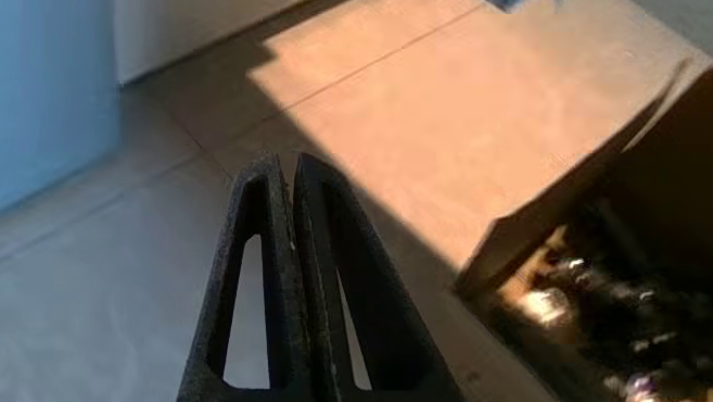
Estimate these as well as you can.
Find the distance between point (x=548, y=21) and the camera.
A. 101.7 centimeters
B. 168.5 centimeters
B
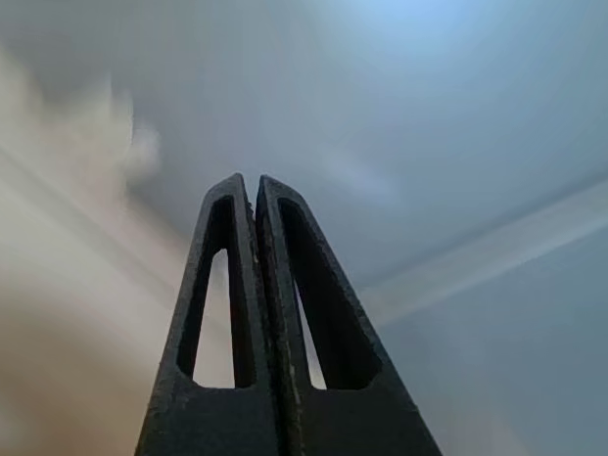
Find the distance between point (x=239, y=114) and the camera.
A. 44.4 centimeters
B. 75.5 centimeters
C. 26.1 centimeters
A
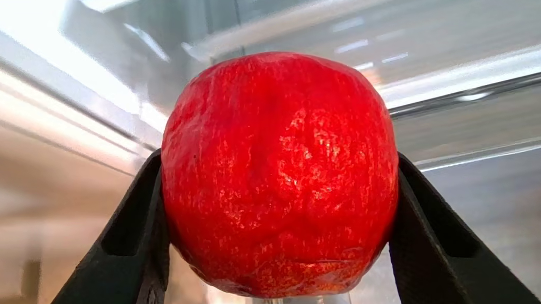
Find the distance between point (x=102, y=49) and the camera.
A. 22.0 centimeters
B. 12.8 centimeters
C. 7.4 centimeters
A
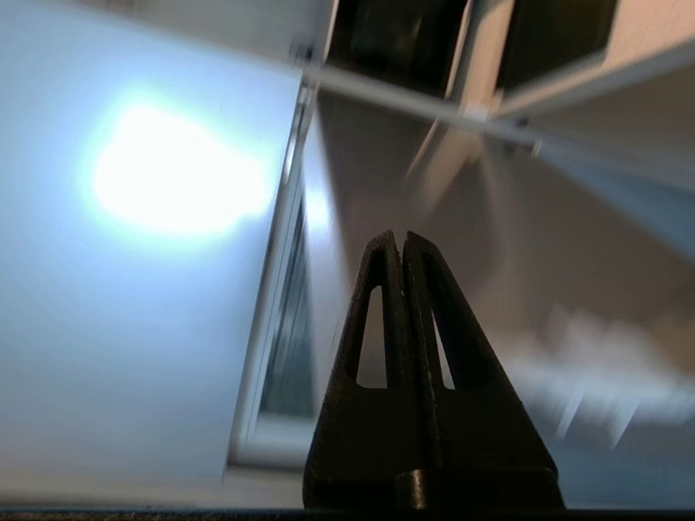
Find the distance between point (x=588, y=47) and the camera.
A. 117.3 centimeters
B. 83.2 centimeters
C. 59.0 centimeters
C
